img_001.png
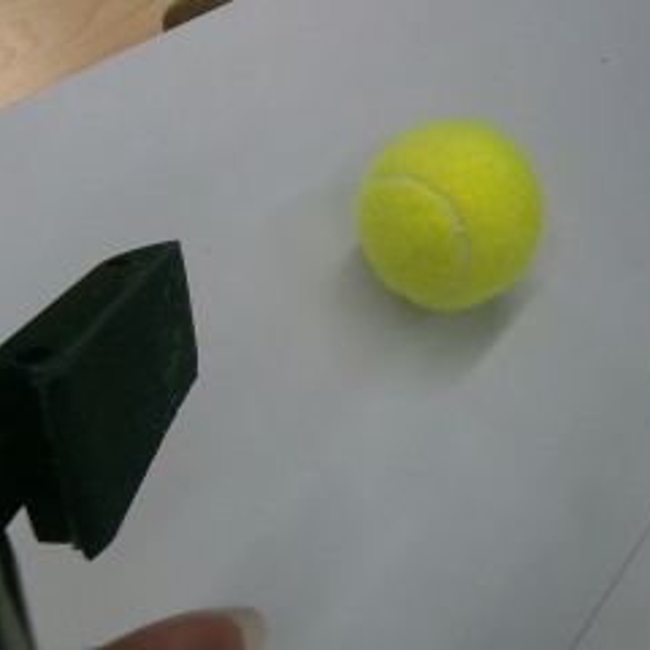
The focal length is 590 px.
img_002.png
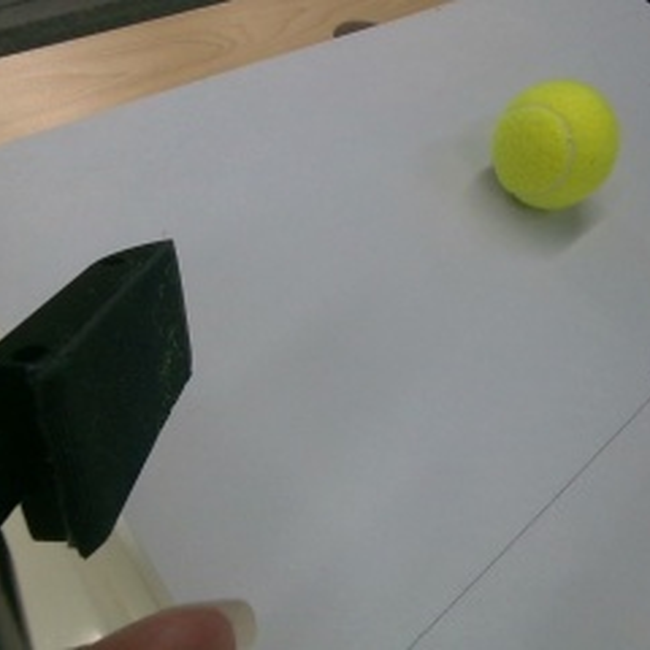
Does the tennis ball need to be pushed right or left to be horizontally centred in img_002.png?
Left
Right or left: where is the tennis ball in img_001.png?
Right
